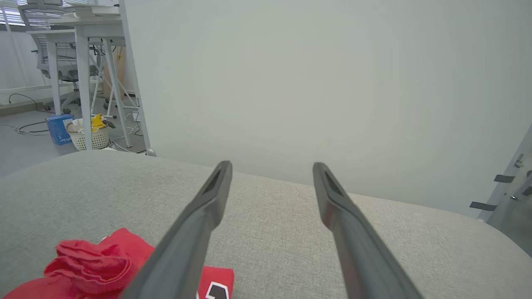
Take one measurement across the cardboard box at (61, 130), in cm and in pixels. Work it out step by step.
Physical span ≈ 22.6 cm
Edge pixels: (59, 115), (64, 143)
Apparent span = sqrt((64 - 59)^2 + (143 - 115)^2) = 28 px
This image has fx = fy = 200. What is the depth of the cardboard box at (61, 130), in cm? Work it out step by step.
Distance from the camera = focal length * physical span / apparent span = 200 * 22.6 / 28 = 161.4 cm
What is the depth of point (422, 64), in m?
0.48
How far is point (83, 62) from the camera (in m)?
1.04
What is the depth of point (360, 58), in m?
0.52
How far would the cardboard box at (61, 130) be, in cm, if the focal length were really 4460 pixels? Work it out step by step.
Distance from the camera = focal length * physical span / apparent span = 4460 * 22.6 / 28 = 3599.9 cm
